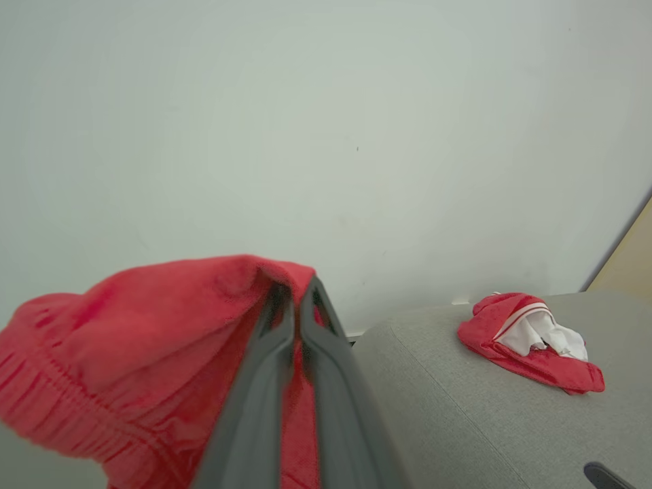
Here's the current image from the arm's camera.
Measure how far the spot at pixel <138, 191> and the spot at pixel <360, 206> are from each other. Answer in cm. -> 47.1 centimetres
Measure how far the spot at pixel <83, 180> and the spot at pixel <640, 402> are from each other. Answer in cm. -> 97.8 centimetres
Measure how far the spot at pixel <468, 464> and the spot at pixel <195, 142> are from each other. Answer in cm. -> 65.0 centimetres
